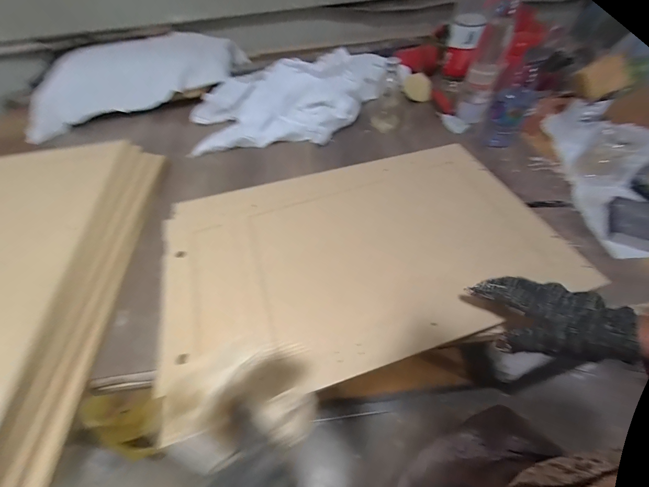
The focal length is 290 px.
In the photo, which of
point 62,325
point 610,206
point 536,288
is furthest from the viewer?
point 610,206

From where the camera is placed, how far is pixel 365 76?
2.631ft

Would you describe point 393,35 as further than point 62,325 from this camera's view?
Yes

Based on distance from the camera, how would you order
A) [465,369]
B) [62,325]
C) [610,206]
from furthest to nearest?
1. [465,369]
2. [610,206]
3. [62,325]

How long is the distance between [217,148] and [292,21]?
627 mm

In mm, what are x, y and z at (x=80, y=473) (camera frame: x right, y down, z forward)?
(-821, 772, 976)

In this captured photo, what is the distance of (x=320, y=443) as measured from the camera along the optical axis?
41.27 inches

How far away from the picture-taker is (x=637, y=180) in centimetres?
56.8

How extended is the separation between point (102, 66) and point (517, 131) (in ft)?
3.875

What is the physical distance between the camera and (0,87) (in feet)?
3.564

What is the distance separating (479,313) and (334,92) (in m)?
0.606

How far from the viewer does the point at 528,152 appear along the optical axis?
2.112 ft

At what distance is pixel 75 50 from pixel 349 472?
1.686 meters

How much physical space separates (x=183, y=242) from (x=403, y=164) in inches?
18.41

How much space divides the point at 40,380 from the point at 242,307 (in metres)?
0.282

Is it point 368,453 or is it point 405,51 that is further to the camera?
point 368,453

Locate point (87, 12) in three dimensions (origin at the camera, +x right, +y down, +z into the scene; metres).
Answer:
(-0.855, -0.833, 1.048)

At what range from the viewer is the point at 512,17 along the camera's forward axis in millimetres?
575

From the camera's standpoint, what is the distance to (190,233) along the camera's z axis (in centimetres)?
54.7

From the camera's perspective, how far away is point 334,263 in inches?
18.48

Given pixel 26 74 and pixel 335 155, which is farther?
pixel 26 74

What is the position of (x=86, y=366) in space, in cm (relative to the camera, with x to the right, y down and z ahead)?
(-35.6, 18.4, 43.4)

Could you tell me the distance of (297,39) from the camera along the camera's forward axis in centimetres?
107.1
